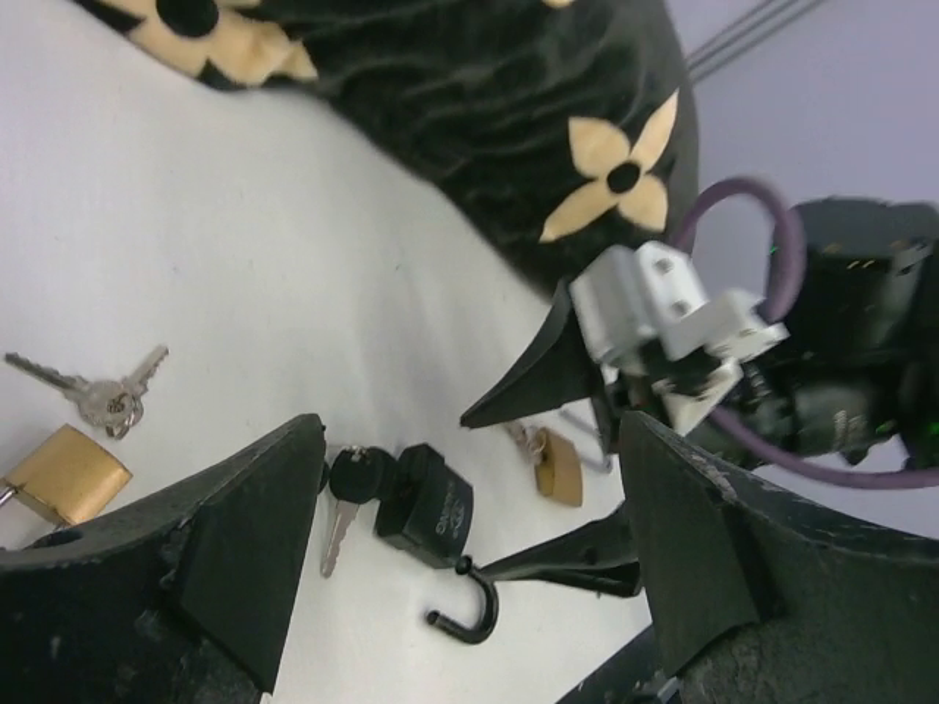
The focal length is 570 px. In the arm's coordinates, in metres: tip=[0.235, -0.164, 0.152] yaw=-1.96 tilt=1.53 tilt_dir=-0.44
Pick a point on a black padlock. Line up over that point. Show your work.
Black padlock: pixel (426, 521)
Going straight down, the gripper lands at: (189, 544)
Gap right in the picture ~ 0.108 m
Gap up in the picture ~ 0.031 m
Picture right, in the arm's axes = (cos(yaw), sin(yaw)) = (cos(-1.96), sin(-1.96)) = (-0.379, -0.925)
Picture up, in the arm's axes = (-sin(yaw), cos(yaw)) = (0.925, -0.379)
Move = gap right * picture right + gap up * picture up = 0.108 * (-0.379, -0.925) + 0.031 * (0.925, -0.379) = (-0.012, -0.112) m
New position = tip + move = (0.235, -0.164) + (-0.012, -0.112) = (0.223, -0.276) m
Distance to move = sqrt((-0.012)**2 + (-0.112)**2) = 0.113 m
Already lined up (within 0.02 m)? 0.113 >= 0.02, so no
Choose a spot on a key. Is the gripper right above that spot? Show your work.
Key: pixel (363, 470)
Going straight down, the gripper lands at: (189, 544)
Gap right in the picture ~ 0.066 m
Gap up in the picture ~ 0.048 m
Picture right, in the arm's axes = (cos(yaw), sin(yaw)) = (cos(-1.96), sin(-1.96)) = (-0.379, -0.925)
Picture up, in the arm's axes = (-sin(yaw), cos(yaw)) = (0.925, -0.379)
Move = gap right * picture right + gap up * picture up = 0.066 * (-0.379, -0.925) + 0.048 * (0.925, -0.379) = (0.019, -0.079) m
New position = tip + move = (0.235, -0.164) + (0.019, -0.079) = (0.254, -0.243) m
Distance to move = sqrt(0.019**2 + (-0.079)**2) = 0.081 m
Lined up (within 0.02 m)? 0.081 >= 0.02, so no
